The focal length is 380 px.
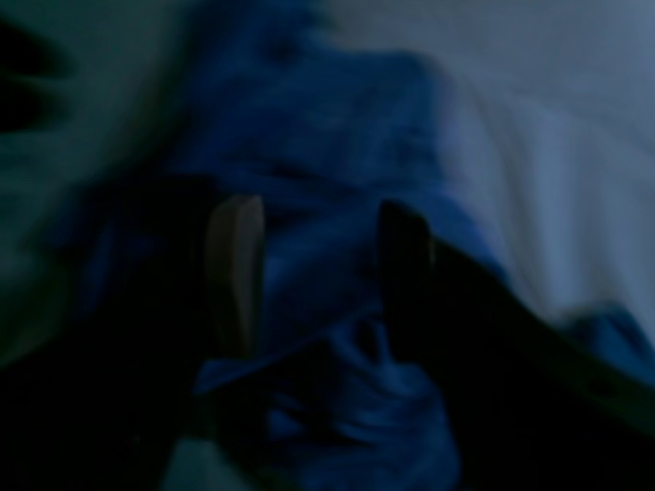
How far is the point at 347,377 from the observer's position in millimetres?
216

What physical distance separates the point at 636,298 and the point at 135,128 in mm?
358

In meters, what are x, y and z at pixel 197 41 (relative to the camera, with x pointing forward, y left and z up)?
(0.261, 0.090, 0.142)

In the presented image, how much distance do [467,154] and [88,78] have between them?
262mm

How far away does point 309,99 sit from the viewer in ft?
0.855

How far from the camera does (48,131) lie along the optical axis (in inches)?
9.25

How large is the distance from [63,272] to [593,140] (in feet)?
1.219

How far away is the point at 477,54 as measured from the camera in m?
0.286

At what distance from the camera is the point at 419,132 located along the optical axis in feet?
0.876

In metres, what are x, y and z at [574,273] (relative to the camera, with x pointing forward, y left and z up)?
(0.263, -0.169, -0.019)

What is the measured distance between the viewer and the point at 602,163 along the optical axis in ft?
0.923

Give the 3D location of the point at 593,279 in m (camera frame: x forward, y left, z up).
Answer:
(0.265, -0.183, -0.023)

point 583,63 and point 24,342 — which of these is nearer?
point 24,342

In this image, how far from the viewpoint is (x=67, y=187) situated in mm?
231

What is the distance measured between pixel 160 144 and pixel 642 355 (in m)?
0.348

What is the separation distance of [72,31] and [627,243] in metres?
0.412

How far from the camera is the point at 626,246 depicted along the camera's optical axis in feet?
0.893

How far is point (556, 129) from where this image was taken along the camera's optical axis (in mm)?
282

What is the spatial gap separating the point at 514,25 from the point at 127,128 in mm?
294
